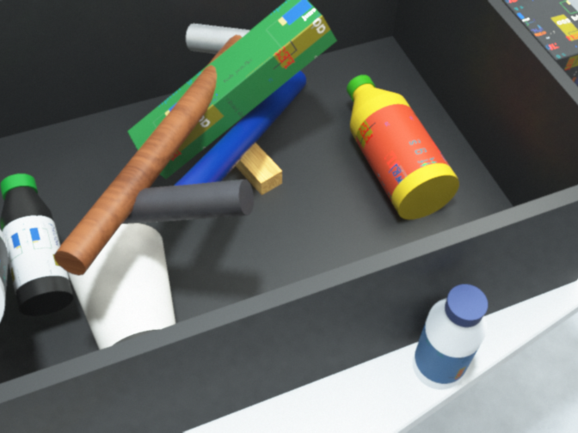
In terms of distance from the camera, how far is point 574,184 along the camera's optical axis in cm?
57.9

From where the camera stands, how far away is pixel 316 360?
0.545 meters

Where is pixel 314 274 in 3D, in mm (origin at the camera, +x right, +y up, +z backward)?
(25, -57, -644)

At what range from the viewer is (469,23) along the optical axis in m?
0.664

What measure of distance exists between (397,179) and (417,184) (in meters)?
0.023

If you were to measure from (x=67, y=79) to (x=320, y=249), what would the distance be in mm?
328

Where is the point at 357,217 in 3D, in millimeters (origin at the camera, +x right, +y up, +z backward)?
(71, -1, -682)

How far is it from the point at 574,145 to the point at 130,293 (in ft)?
1.302

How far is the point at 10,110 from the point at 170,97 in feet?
0.702

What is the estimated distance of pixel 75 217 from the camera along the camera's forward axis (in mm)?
684

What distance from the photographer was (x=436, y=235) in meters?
0.470

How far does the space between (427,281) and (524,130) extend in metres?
0.220

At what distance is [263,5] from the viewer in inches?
28.82

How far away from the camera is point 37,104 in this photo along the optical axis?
2.387 ft

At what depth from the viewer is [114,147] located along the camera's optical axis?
73.7 centimetres

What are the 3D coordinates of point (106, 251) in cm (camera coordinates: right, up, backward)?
(-15.3, -2.9, -56.1)

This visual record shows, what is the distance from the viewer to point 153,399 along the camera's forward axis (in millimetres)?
485
